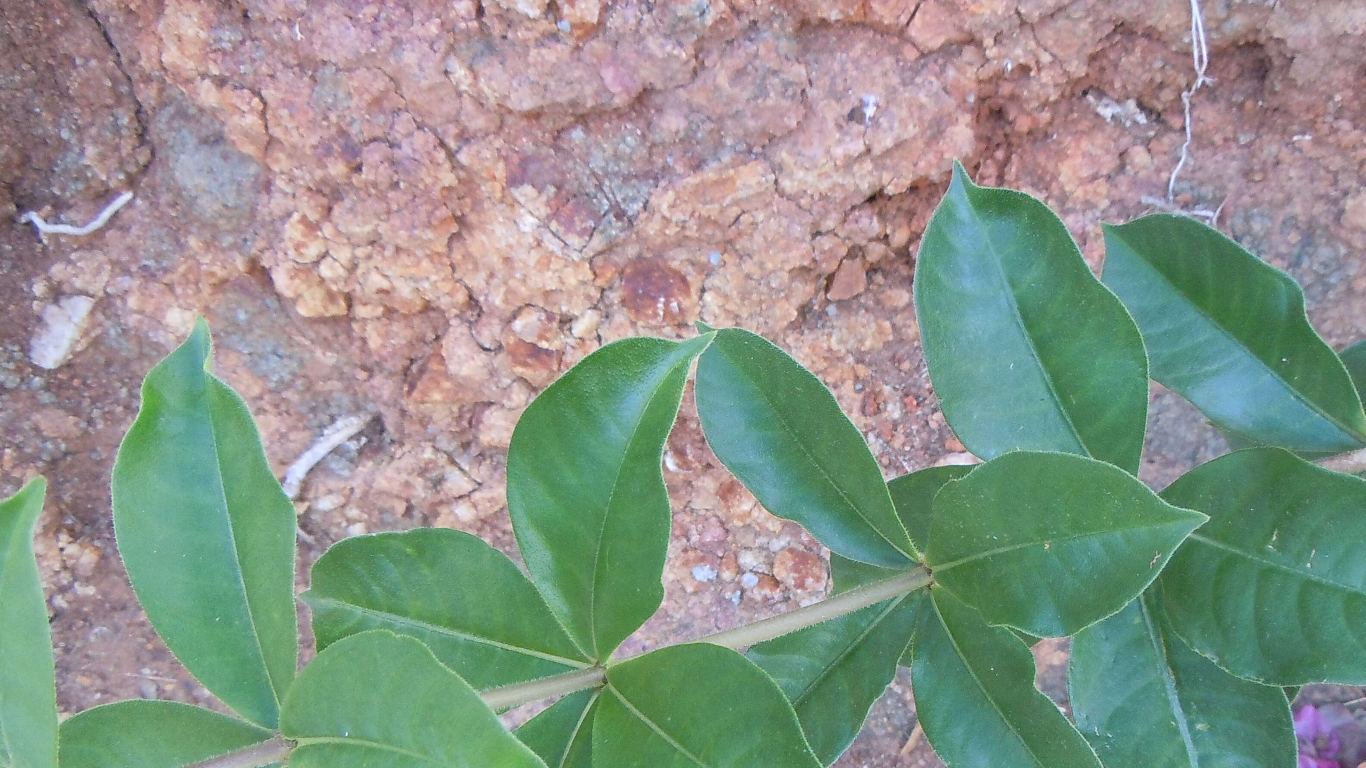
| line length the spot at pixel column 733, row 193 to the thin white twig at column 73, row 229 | 7.8 inches. |
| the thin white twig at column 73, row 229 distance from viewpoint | 15.8 inches. |
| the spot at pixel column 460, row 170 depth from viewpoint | 15.0 inches. |
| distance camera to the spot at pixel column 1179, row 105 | 15.5 inches. |
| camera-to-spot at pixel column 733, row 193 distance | 15.2 inches. |
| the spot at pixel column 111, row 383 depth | 16.5 inches. |
